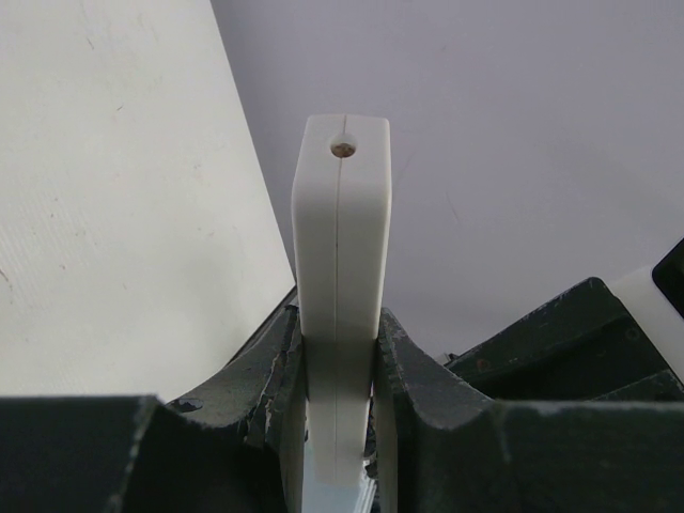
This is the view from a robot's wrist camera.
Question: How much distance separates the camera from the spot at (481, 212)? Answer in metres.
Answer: 0.780

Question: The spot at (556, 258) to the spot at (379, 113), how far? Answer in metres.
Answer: 0.383

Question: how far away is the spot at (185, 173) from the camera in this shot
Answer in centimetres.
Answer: 60.2

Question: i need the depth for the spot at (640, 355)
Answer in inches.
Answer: 7.5

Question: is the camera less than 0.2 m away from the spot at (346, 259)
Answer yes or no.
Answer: yes

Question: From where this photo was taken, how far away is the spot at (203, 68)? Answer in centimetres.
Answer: 67.4

